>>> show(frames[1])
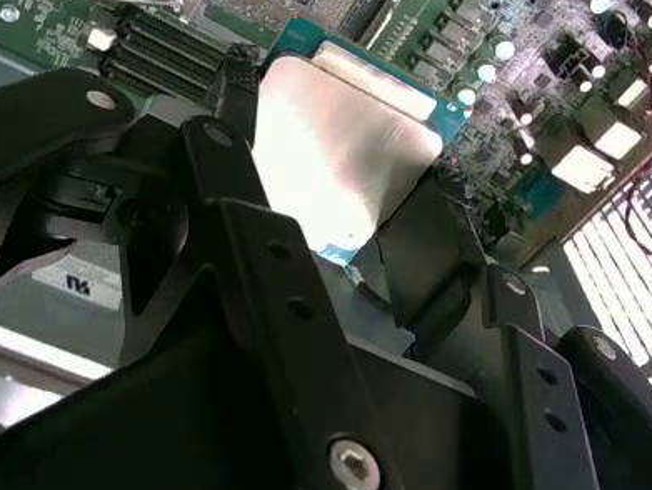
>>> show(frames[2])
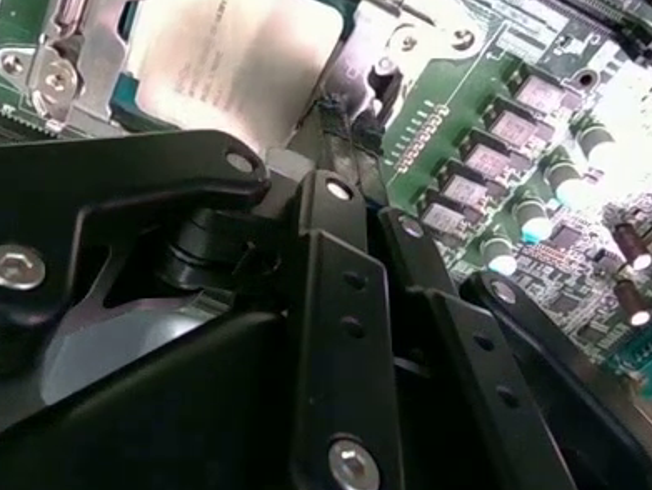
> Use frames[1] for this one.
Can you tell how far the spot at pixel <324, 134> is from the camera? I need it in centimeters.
14.4cm
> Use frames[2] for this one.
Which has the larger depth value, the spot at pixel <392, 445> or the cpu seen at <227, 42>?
the cpu seen at <227, 42>
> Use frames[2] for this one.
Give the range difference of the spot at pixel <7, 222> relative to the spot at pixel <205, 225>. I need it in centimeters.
-2.9cm
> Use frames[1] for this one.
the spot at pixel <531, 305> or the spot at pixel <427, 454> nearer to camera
the spot at pixel <427, 454>
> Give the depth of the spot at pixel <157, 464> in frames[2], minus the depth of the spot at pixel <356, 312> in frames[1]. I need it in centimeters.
-23.5cm
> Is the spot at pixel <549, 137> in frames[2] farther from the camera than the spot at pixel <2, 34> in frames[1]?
no
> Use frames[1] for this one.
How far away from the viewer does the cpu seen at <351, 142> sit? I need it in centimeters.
14.6cm
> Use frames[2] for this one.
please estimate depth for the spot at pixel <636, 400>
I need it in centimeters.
22.0cm
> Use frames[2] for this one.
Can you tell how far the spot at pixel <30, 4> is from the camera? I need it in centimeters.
14.7cm
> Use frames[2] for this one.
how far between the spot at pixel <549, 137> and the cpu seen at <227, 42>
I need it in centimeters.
8.3cm
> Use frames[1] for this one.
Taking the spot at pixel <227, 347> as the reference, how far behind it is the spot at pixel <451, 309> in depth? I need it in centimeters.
4.7cm
